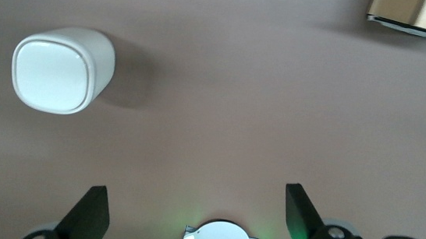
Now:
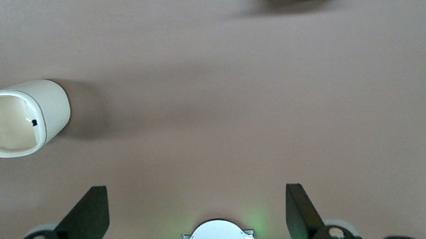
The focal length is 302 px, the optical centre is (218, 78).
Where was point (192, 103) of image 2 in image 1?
[245, 102]
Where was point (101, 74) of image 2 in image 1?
[160, 43]
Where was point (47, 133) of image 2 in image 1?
[92, 96]
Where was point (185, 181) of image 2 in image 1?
[209, 176]
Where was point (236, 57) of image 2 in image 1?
[309, 69]
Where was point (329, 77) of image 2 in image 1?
[392, 117]
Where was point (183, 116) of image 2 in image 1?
[232, 112]
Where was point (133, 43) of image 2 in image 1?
[206, 22]
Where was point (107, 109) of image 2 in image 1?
[153, 82]
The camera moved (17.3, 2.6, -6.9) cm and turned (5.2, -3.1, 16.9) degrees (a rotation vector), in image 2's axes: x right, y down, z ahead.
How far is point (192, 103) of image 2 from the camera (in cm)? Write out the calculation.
Same point in image 1: (245, 102)
Lens distortion: small
With the camera's turn undone = (245, 102) rotated by (-5.2, 3.1, -16.9) degrees = (272, 118)
Shift in x = 272 - 192 = 80 px
Pixels from centre = 272 - 218 = 54 px
Depth = (focal length × move right - pixels from centre × move ahead) / shift = (302 × 17.3 - 54 × (-6.9)) / 80 = (5224.6 - (-372.6)) / 80 = 5597.2 / 80 = 70.0 cm
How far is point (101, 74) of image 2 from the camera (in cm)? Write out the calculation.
Same point in image 1: (160, 43)
Lens distortion: small
With the camera's turn undone = (160, 43) rotated by (-5.2, 3.1, -16.9) degrees = (173, 86)
Shift in x = 173 - 101 = 72 px
Pixels from centre = 173 - 218 = -45 px
Depth = (focal length × move right - pixels from centre × move ahead) / shift = (302 × 17.3 - (-45) × (-6.9)) / 72 = (5224.6 - 310.5) / 72 = 4914.1 / 72 = 68.3 cm
